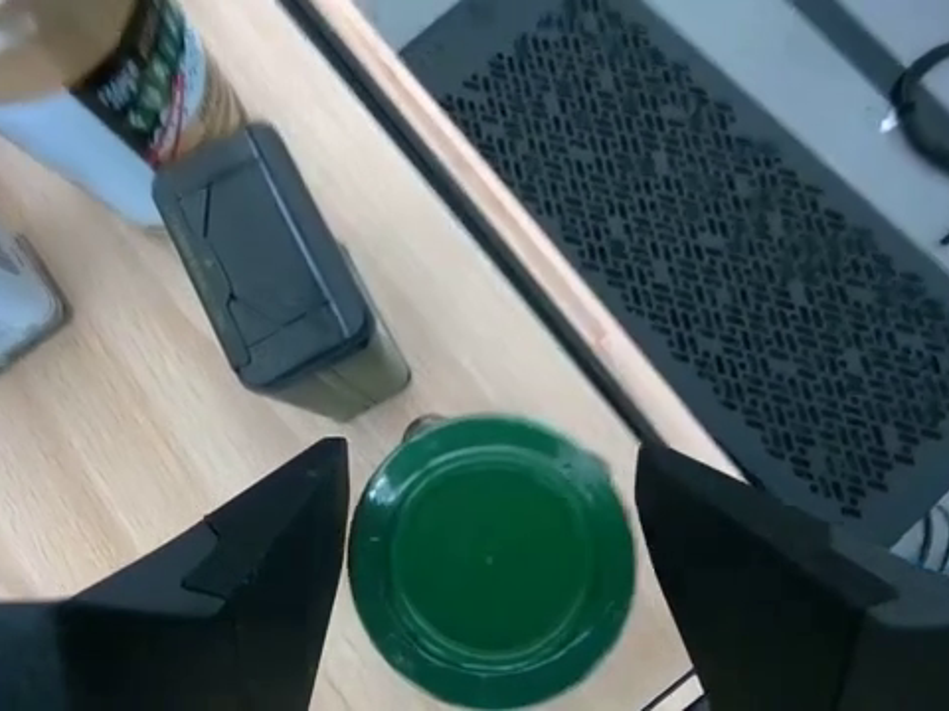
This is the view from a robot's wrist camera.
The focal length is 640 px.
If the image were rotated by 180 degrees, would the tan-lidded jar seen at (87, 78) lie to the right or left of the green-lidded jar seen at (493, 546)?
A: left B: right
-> B
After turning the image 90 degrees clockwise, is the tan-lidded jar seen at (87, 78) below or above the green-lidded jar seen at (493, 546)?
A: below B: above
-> B
